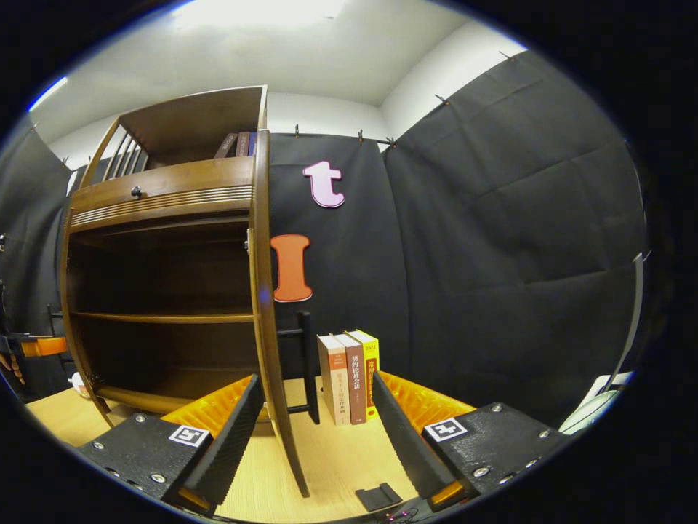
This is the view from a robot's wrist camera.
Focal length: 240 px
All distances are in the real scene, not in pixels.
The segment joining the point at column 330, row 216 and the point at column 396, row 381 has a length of 107.0 cm.
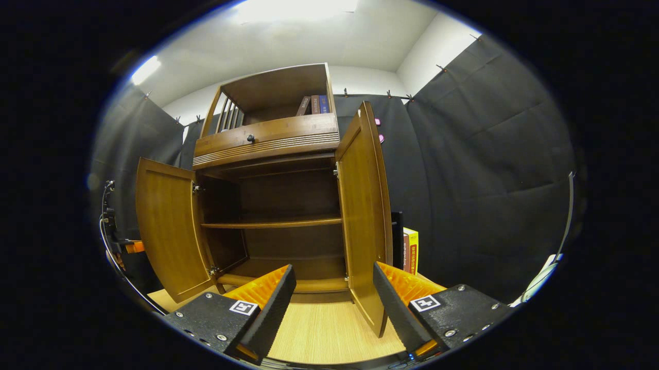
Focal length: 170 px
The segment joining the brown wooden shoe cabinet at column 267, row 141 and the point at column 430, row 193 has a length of 115.2 cm.
